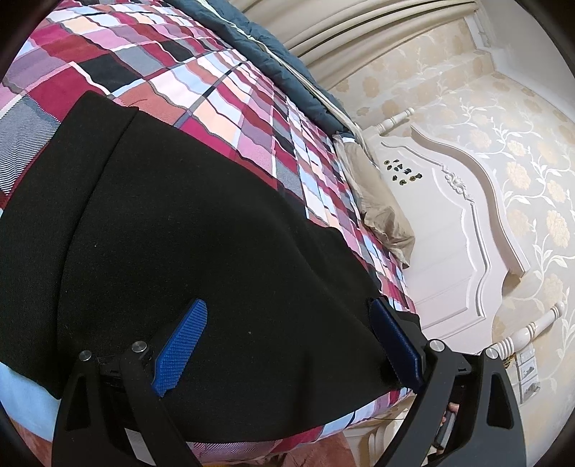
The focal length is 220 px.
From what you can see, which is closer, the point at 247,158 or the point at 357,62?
the point at 247,158

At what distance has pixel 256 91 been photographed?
43.3 cm

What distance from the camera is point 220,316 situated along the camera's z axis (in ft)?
0.387

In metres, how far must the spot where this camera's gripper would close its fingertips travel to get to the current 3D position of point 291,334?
0.036

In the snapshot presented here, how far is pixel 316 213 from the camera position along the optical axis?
1.114ft

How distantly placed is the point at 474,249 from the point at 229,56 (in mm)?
1074

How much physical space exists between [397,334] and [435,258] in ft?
2.921

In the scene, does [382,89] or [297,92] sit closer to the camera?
[297,92]

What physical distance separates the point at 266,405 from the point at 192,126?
0.243m

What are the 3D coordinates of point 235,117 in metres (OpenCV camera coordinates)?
(-0.075, -0.177, 0.275)

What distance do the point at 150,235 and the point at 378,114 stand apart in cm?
174.3

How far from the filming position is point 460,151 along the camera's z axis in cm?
81.2

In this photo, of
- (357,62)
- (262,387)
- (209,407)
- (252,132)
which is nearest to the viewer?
(209,407)

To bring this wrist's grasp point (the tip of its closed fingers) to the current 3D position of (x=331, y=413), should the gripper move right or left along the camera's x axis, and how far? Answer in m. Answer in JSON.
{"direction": "right", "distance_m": 0.036}

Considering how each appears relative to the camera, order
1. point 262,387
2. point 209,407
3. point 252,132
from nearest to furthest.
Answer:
point 209,407, point 262,387, point 252,132

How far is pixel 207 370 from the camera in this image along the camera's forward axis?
0.096 meters

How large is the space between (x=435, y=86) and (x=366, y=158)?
120.3cm

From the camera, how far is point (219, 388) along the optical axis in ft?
0.313

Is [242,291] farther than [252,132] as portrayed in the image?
No

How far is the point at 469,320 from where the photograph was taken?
56.2cm

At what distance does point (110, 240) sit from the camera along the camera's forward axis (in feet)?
0.264

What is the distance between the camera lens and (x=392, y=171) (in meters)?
1.113

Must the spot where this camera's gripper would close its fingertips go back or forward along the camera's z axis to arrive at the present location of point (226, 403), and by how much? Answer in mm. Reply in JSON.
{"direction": "back", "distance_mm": 37}

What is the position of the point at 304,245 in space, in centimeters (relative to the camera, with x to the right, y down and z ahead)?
(1.6, 0.5, 21.2)

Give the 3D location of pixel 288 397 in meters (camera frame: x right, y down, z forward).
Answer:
(0.001, 0.106, 0.122)

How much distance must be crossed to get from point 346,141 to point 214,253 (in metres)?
0.913

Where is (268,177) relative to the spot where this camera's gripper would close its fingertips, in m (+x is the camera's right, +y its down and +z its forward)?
(-0.024, -0.112, 0.134)
